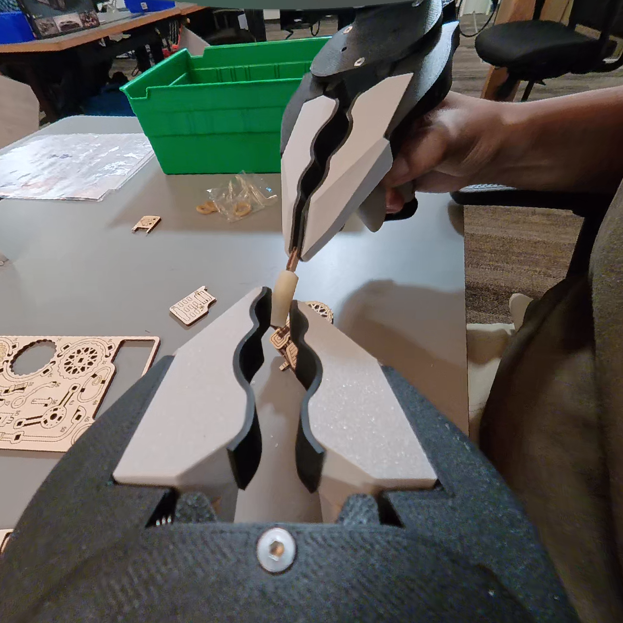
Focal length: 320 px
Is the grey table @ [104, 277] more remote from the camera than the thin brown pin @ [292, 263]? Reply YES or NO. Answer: YES
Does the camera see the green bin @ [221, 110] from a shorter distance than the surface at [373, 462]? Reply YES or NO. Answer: NO
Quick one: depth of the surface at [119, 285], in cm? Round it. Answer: 29 centimetres
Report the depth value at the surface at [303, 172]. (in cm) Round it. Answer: 17 centimetres
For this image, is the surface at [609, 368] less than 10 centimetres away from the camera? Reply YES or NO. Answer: NO
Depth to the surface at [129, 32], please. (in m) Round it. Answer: 2.18 metres
